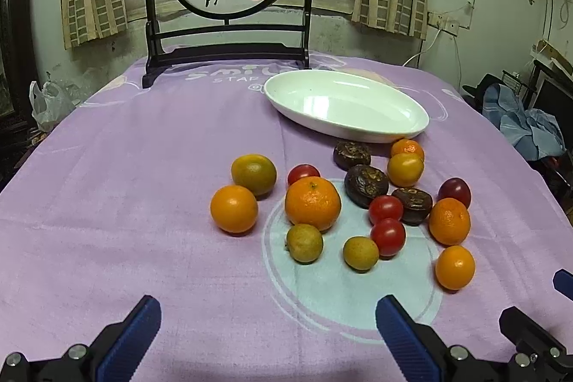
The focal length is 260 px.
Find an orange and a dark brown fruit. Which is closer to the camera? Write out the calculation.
Orange: at (313, 202), depth ≈ 19.9 cm
Dark brown fruit: at (363, 182), depth ≈ 23.1 cm
Depths: 19.9 < 23.1
Answer: orange
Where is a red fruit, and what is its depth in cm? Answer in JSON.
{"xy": [387, 233], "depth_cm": 19.0}
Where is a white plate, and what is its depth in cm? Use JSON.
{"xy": [332, 103], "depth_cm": 38.9}
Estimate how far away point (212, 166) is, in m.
0.273
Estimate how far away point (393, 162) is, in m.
0.254
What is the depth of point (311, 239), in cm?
18.8
